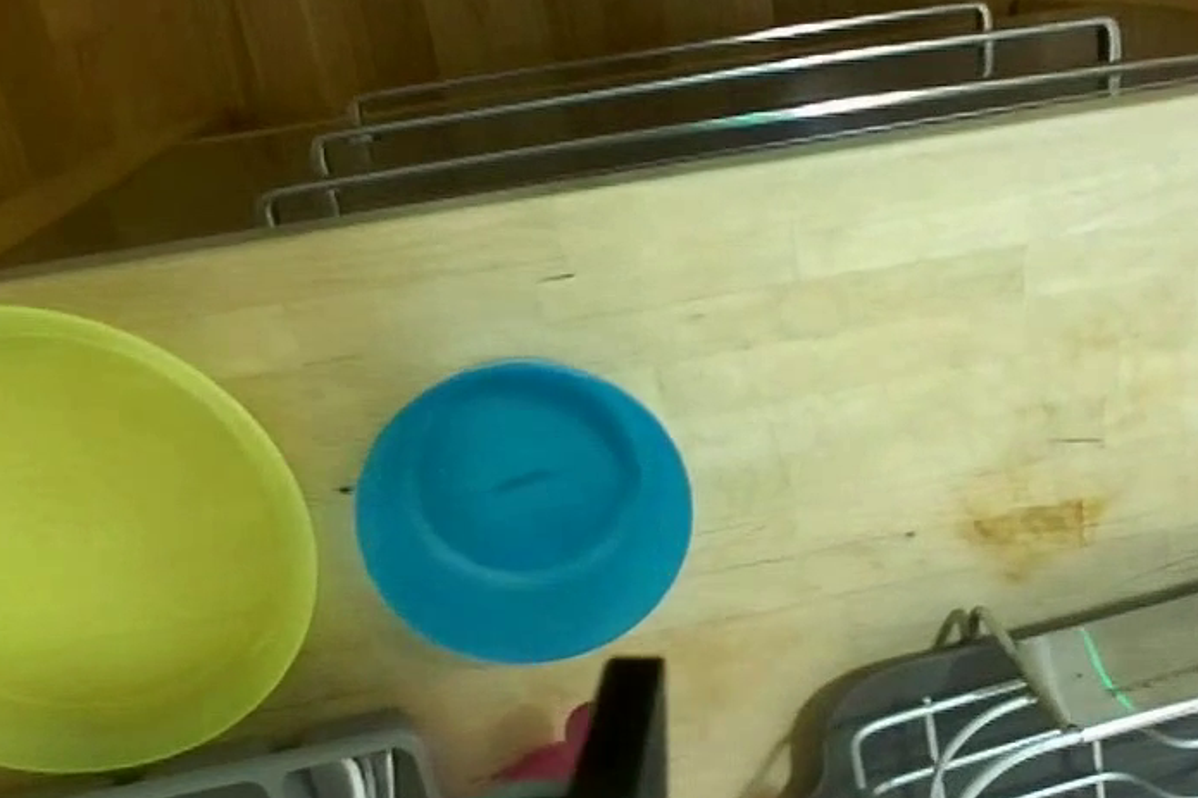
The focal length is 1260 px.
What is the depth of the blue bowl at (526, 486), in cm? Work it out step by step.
Actual size ≈ 12.0 cm
Edge pixels: (355, 511), (690, 511)
Size in pixels = 690 − 355 = 335 px
Distance from the camera = focal length × actual size ÷ size in pixels = 1260 × 12.0 ÷ 335 = 45.1 cm
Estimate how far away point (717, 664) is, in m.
0.552
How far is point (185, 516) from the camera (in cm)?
47.7
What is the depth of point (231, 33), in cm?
120.0
